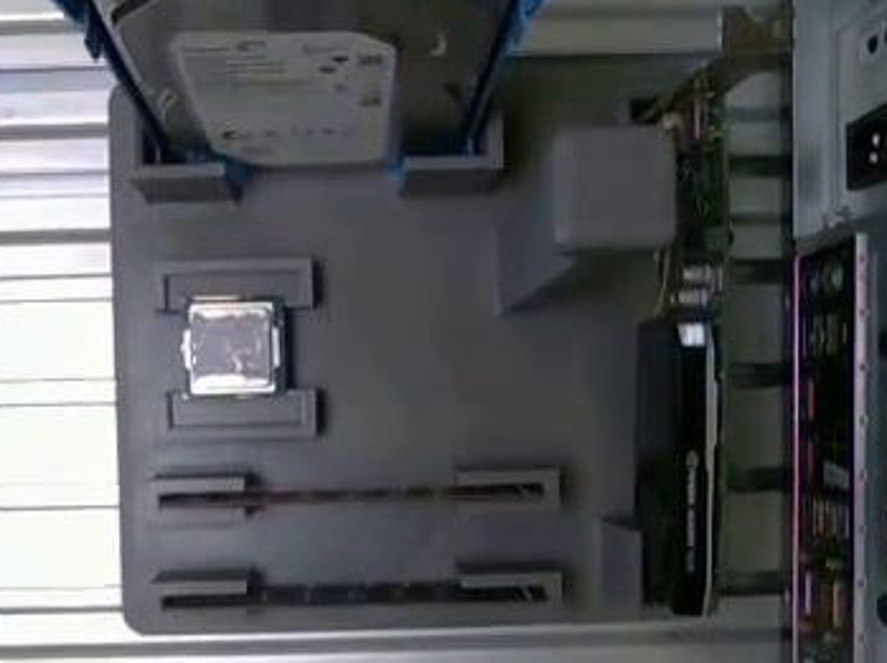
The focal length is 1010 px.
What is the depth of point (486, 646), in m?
0.379
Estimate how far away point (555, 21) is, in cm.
37.6
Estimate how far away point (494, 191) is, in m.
0.369
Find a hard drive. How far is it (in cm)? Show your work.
Position in the image: (291, 31)
Edge pixels: (77, 25), (524, 25)
Span in the image = 524 - 77 = 447 px
Actual span ≈ 11.1 cm
Distance = focal length × actual span / span in the image = 1010 × 11.1 / 447 = 25.1 cm
